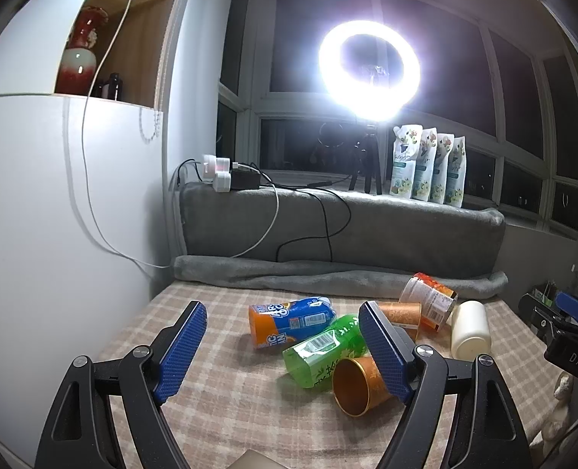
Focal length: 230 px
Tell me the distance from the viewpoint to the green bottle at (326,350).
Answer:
Its depth is about 251 mm.
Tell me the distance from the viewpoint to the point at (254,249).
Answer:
Its depth is about 516 mm.
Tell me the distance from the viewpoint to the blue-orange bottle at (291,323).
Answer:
Its depth is about 307 mm.
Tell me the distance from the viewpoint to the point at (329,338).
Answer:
Its depth is about 267 mm.
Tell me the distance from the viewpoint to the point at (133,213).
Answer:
Its depth is about 402 mm.
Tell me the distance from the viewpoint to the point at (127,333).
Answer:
Its depth is about 295 mm.
